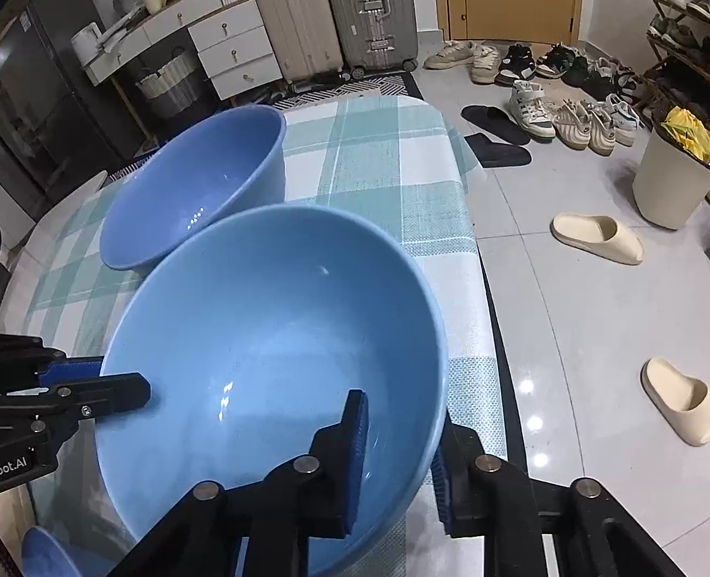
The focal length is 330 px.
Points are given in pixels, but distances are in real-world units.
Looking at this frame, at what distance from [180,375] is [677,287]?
1005 millimetres

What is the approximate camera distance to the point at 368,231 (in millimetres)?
138

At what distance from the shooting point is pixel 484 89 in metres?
1.139

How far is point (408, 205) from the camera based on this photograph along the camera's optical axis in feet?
0.848

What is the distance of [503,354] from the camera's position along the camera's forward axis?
0.600 meters

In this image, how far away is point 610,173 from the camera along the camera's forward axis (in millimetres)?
786

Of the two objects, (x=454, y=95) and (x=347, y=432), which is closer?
(x=347, y=432)

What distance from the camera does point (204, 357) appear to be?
18.1cm

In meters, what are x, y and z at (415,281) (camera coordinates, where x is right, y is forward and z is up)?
(0.022, 0.120, 0.003)

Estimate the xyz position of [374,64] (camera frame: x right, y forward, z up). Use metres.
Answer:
(0.057, 1.304, 1.049)

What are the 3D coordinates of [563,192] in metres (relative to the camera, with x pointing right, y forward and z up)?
(0.574, 0.778, 0.285)

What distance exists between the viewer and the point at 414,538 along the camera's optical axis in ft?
0.454

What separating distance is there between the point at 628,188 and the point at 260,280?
110.2 centimetres

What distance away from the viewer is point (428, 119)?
0.322m

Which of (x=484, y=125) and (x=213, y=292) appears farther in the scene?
(x=484, y=125)

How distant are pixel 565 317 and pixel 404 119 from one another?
54.1 centimetres

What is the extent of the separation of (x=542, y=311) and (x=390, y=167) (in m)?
0.522

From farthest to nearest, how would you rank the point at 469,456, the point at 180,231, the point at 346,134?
1. the point at 346,134
2. the point at 180,231
3. the point at 469,456

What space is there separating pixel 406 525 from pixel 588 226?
0.829 meters

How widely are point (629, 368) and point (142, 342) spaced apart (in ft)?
2.593

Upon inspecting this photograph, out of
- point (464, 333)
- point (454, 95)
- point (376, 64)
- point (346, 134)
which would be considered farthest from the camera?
point (376, 64)

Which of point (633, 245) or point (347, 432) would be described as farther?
point (633, 245)

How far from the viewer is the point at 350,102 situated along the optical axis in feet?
1.222
